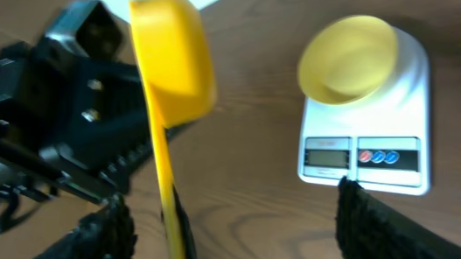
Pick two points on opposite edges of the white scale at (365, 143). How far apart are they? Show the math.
True span ≈ 15.1 cm
Edges: (304, 111), (429, 111)
Apparent span = 429 − 304 = 125 px
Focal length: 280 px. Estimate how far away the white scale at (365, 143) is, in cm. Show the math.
Distance = focal length × true span ÷ apparent span = 280 × 15.1 ÷ 125 = 33.8 cm
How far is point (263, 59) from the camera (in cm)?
56.2
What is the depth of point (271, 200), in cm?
43.2
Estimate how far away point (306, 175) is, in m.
0.390
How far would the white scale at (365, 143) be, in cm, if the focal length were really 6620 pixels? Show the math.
Distance = focal length × true span ÷ apparent span = 6620 × 15.1 ÷ 125 = 799.7 cm
